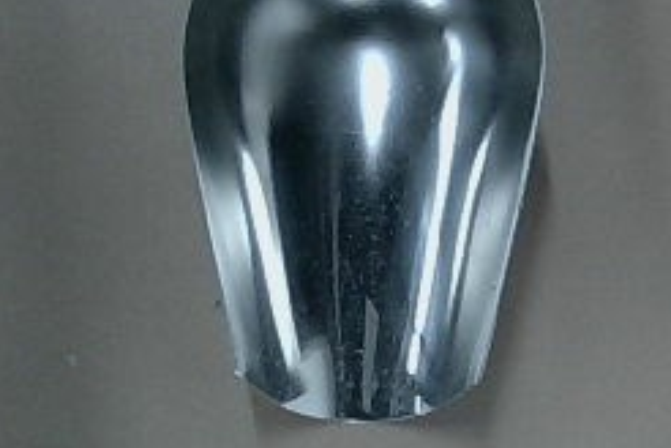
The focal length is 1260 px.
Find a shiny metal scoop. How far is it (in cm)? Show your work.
Location: (361, 39)
Opposite edges: (186, 76), (541, 76)
Size in pixels = 541 - 186 = 355 px
Real size ≈ 9.4 cm
Depth = focal length · real size / size in pixels = 1260 · 9.4 / 355 = 33.4 cm
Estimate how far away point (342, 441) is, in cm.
37.0
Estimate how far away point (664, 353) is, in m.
0.371
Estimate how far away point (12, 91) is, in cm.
37.1
